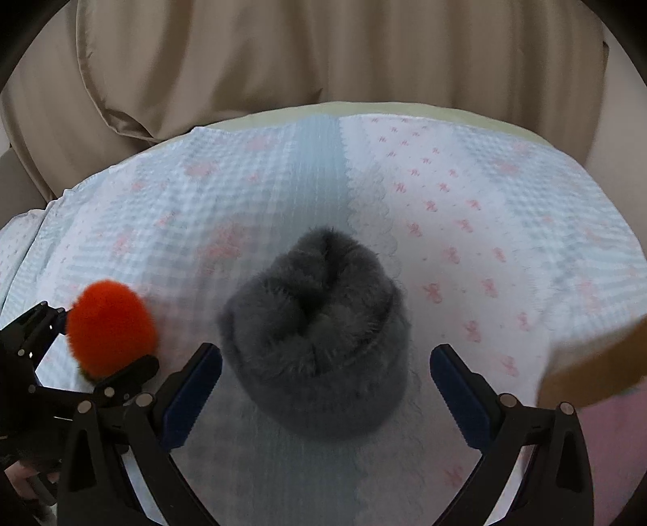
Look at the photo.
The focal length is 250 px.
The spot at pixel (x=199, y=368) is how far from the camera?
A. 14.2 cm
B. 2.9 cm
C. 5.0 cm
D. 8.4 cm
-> D
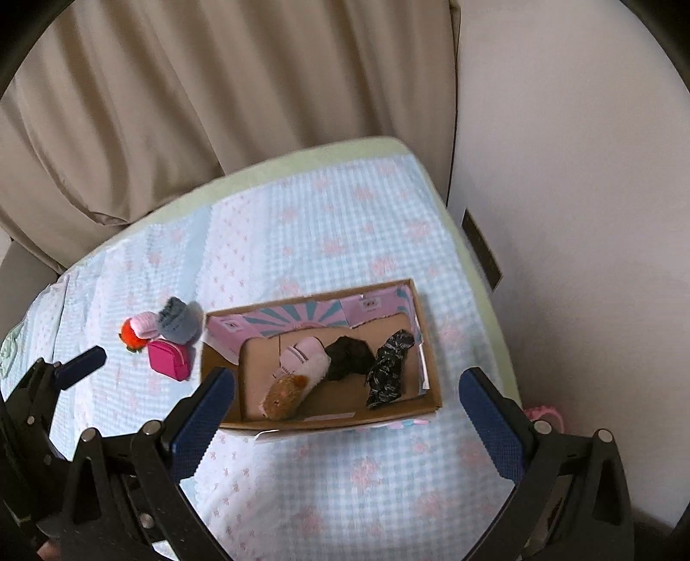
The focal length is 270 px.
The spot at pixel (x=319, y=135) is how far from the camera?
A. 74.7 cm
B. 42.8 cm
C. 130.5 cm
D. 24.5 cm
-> A
